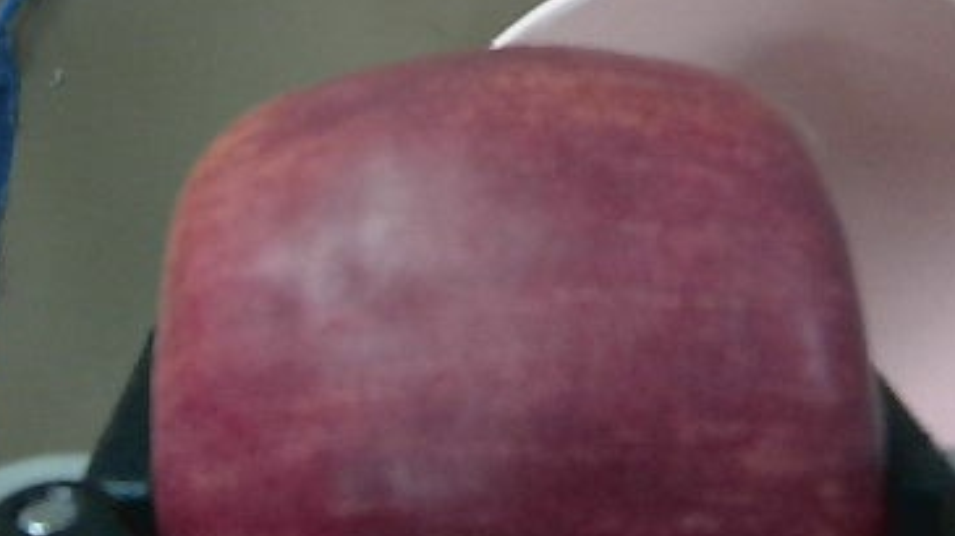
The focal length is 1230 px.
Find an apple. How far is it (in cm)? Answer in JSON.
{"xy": [516, 393], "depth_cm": 10.5}
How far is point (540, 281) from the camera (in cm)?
10.8
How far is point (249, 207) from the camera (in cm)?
11.8
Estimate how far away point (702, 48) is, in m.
0.217
